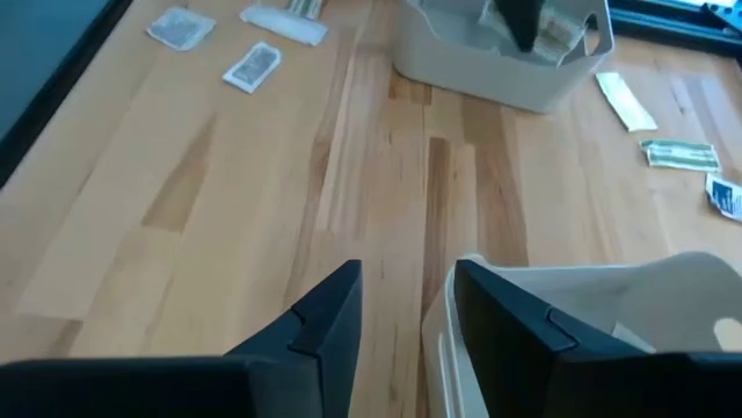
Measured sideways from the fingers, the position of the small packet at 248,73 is 13.4 cm left.
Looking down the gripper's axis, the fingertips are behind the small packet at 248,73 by 28.1 cm.
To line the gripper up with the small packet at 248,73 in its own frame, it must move 5.2 cm up.
